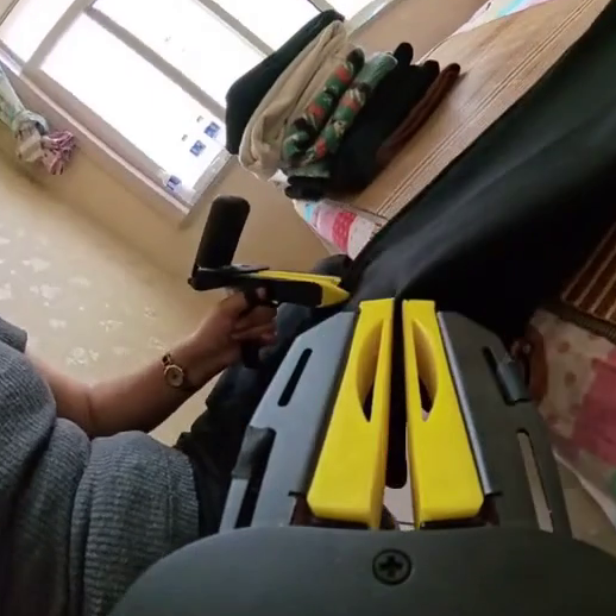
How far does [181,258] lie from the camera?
6.304ft

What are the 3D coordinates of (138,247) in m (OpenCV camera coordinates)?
(-1.003, -0.342, 1.859)

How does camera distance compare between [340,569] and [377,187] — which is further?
[377,187]

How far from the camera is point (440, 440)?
6.6 centimetres

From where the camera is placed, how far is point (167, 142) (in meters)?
1.752

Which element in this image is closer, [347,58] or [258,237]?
[347,58]

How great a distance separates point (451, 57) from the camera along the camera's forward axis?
83.5 cm

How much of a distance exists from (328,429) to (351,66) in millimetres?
814

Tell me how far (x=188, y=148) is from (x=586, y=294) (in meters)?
2.032

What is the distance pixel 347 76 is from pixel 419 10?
4.926 ft

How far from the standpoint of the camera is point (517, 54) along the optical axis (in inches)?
18.75

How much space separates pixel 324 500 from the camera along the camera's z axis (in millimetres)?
61

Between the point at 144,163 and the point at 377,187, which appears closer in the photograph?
the point at 377,187

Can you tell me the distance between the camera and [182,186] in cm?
183.6

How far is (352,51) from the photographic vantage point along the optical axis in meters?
0.644

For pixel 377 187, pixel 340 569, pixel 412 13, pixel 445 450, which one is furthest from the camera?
pixel 412 13

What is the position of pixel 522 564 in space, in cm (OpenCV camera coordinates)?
(3.2, 4.2, 3.6)

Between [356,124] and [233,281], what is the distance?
1.523ft

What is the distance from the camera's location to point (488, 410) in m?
0.069

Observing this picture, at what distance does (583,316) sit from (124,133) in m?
2.250

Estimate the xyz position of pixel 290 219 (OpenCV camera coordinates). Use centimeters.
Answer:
(-10.8, -50.1, 188.4)

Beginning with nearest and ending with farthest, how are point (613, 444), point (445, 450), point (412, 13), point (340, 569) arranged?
point (340, 569), point (445, 450), point (613, 444), point (412, 13)

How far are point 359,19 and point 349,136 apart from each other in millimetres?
1626
